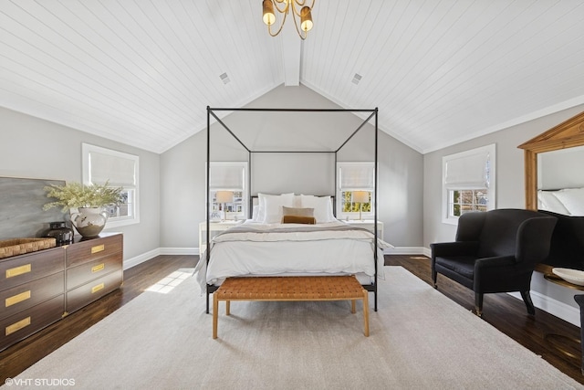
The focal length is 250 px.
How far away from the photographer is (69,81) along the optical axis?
8.75 ft

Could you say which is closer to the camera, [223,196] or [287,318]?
[287,318]

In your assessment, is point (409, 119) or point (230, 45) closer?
point (230, 45)

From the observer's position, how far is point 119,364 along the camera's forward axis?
1.85m

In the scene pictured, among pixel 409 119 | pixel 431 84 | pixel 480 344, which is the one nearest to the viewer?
pixel 480 344

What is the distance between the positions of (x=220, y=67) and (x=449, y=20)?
2.97 meters

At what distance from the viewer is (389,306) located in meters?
2.80

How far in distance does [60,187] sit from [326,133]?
4.28m

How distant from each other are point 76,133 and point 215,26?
234 centimetres

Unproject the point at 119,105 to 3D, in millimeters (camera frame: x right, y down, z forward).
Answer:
(-2350, -1215, 3387)

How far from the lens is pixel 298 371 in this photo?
179 centimetres

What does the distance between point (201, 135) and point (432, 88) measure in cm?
420

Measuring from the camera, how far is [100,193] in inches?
122

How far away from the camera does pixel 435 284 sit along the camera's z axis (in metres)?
3.31

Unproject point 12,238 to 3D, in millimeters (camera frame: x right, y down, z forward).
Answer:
(-2782, 436, 2479)

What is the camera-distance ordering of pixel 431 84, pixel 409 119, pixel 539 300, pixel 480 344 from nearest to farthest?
pixel 480 344, pixel 539 300, pixel 431 84, pixel 409 119

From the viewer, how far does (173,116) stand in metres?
4.32

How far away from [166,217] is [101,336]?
3.25 m

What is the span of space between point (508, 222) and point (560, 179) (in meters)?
0.66

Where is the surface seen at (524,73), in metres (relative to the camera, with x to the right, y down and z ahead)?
(2.30, -1.20, 2.47)

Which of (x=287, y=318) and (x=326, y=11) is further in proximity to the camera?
(x=326, y=11)

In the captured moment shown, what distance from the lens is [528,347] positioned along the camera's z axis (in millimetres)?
2045

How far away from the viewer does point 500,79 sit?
105 inches
